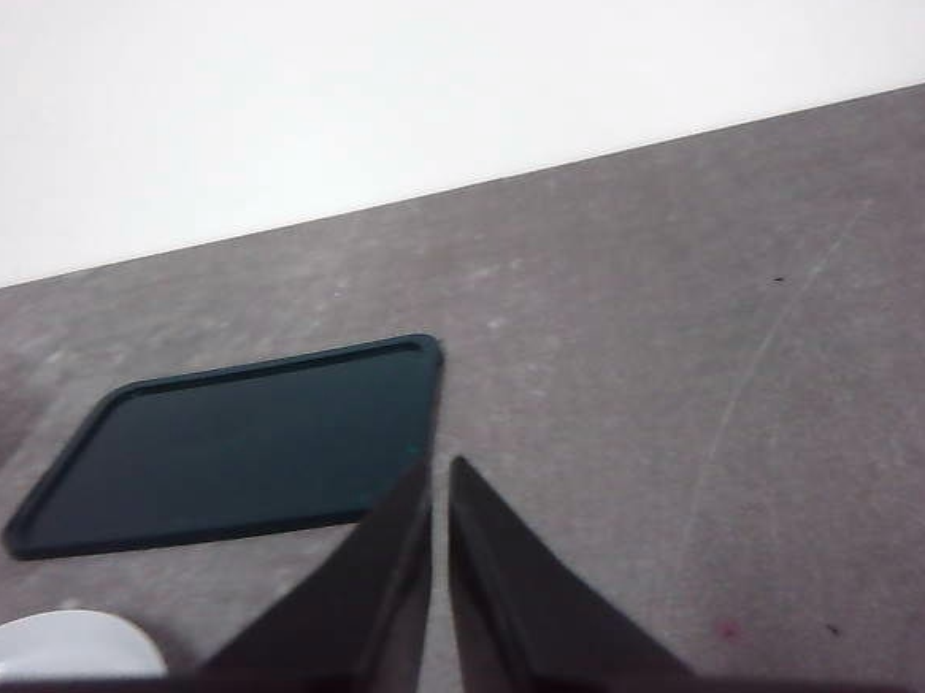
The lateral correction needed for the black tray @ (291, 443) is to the left.
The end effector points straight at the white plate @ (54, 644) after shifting 18.6 cm left and 20.6 cm down.
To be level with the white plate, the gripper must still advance 16.3 cm.
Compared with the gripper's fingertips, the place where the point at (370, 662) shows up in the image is lower.
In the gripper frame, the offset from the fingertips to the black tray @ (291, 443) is 9.0 cm left, 16.6 cm down and 28.0 cm forward.
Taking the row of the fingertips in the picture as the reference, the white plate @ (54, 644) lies below it.
